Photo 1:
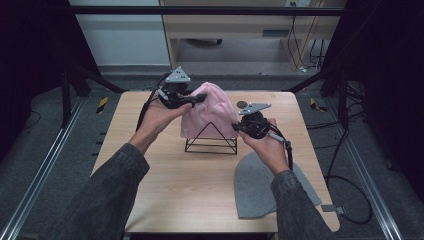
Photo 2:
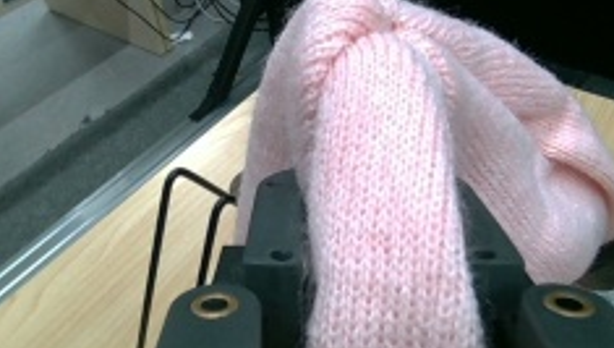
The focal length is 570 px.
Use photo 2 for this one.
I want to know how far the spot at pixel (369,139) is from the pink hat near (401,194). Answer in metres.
0.010m
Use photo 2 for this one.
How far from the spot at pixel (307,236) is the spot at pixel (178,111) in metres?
1.433m
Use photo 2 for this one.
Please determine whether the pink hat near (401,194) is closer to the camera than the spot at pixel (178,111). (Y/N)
Y
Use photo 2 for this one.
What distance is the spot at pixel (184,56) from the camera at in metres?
1.641m
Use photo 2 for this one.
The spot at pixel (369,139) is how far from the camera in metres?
0.087m
